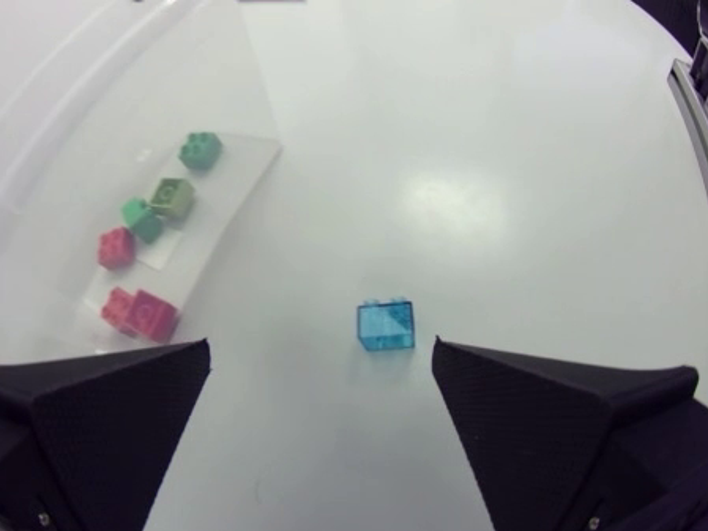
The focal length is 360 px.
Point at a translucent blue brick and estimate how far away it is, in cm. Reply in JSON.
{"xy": [385, 326], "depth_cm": 19.1}
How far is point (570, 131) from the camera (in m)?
0.250
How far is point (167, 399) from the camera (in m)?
0.077
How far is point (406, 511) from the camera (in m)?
0.166
